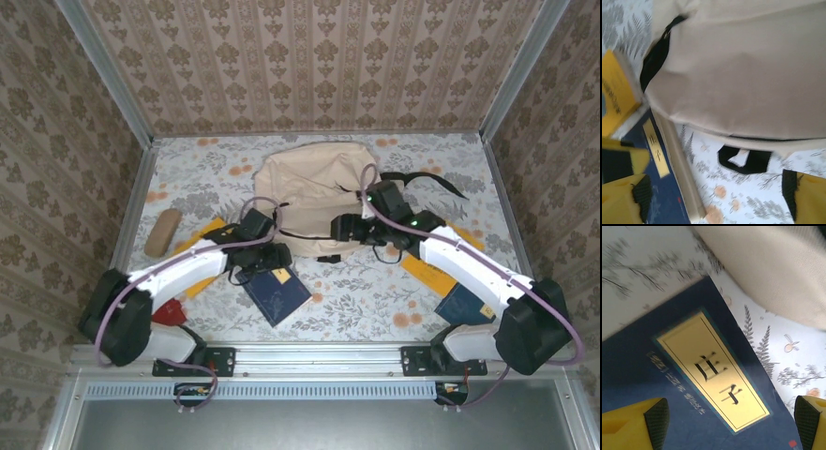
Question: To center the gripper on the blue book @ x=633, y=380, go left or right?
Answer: The answer is left.

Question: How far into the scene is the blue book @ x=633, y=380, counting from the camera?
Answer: Close to 4.2in.

